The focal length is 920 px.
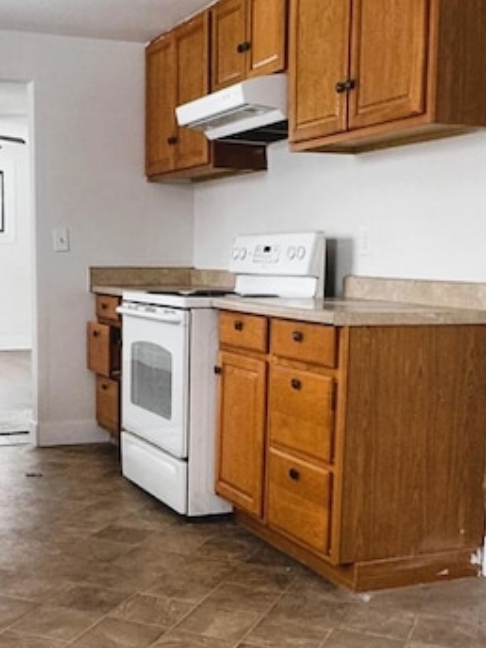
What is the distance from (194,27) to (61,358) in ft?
6.23

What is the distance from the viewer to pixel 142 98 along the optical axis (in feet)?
17.2

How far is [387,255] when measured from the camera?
361 cm

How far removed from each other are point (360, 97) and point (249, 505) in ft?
4.89

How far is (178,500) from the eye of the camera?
367 cm

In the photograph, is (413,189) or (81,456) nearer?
(413,189)

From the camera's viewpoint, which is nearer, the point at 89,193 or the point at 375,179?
the point at 375,179

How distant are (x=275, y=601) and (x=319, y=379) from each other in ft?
2.32

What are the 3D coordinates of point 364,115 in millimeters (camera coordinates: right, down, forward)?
(398, -691, 3167)

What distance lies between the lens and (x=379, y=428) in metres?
2.88

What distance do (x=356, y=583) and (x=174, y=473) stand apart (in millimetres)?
1034

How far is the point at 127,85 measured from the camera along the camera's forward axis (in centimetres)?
522

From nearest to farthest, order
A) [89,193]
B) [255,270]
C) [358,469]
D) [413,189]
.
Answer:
1. [358,469]
2. [413,189]
3. [255,270]
4. [89,193]

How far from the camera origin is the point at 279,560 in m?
3.23

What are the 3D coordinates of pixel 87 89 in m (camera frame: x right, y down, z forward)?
(-0.87, -1.30, 5.13)

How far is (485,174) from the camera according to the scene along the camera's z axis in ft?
10.3

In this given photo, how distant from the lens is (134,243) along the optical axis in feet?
17.3

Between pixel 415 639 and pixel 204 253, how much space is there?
10.3ft

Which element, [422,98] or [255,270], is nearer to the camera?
[422,98]

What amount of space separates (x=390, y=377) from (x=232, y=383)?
794mm

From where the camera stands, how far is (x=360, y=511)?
9.42 feet

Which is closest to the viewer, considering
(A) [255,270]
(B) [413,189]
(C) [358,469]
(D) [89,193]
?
(C) [358,469]

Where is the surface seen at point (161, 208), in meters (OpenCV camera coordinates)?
(-0.49, -0.67, 5.35)
